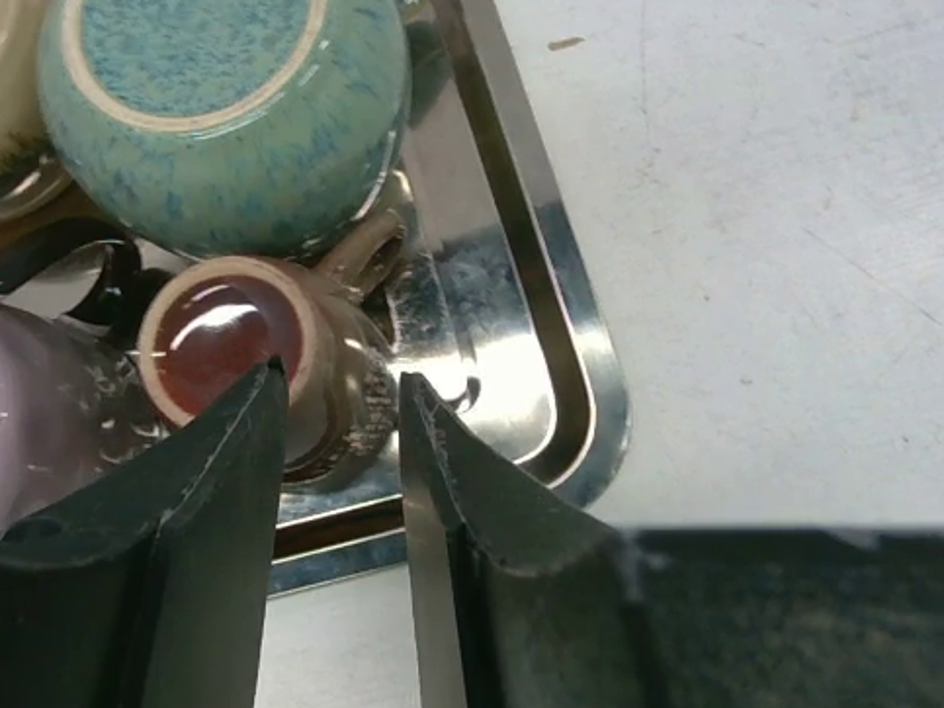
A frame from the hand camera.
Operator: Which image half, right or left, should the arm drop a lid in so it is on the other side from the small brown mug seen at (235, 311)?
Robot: Right.
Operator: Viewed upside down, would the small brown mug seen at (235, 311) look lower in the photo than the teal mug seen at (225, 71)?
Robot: No.
